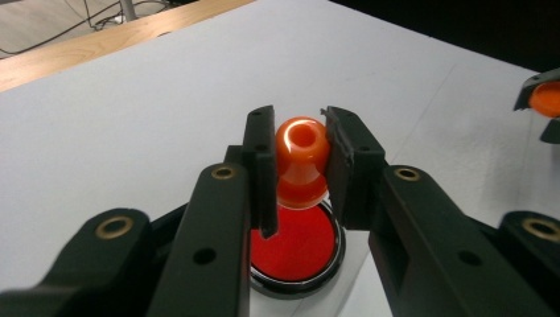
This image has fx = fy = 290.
[INFO] depth to the point at (357, 163): 7.6 cm
[INFO] the orange stamp at pixel (303, 160) observed depth: 9.7 cm
[INFO] Euclidean the point at (38, 264)–the orange stamp at pixel (303, 160): 15.9 cm
